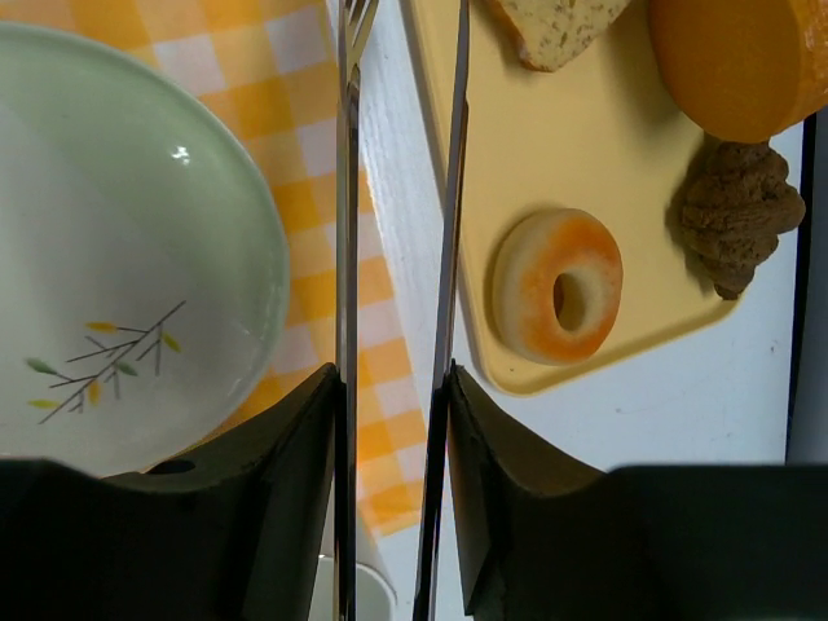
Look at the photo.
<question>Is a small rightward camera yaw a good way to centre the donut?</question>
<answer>Yes</answer>
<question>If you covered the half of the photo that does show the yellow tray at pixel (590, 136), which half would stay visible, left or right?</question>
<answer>Left</answer>
